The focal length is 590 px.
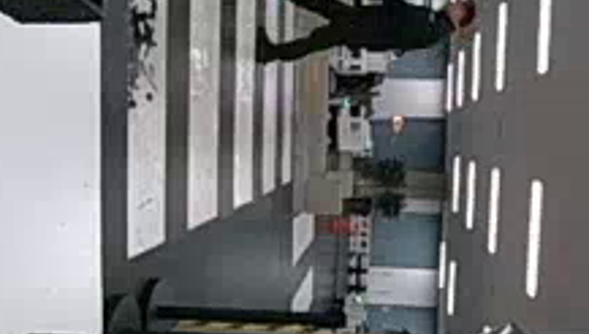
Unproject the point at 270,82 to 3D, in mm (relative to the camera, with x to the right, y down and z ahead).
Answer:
(-202, -721, 5102)

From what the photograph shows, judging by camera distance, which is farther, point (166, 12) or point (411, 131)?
point (411, 131)

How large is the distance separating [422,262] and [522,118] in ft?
18.478

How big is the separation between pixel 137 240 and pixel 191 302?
2.836 feet

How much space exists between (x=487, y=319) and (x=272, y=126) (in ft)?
16.254

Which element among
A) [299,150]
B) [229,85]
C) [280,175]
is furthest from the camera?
[299,150]

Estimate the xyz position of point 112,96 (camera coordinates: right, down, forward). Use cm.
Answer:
(-68.4, -26.6, 227.4)

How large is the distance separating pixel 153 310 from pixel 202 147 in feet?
3.372

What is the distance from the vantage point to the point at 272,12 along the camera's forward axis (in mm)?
5198

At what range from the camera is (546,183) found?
577.0 cm

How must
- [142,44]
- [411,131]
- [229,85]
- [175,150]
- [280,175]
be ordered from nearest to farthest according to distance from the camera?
[142,44], [175,150], [229,85], [280,175], [411,131]

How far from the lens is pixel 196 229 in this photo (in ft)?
10.947

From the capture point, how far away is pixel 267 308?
536.6cm

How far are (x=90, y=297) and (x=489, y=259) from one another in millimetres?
8415

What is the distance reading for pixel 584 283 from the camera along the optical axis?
4.571m

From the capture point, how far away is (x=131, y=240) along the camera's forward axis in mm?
2477

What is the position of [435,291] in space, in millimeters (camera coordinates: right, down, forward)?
(2924, 2584, 11995)

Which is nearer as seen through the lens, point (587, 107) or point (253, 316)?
point (253, 316)

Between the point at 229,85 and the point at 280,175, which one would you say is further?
the point at 280,175

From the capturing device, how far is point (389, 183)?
11.704m

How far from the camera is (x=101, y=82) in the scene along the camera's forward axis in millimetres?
2190

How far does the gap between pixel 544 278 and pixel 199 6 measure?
4378mm

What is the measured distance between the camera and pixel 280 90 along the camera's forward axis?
18.692ft
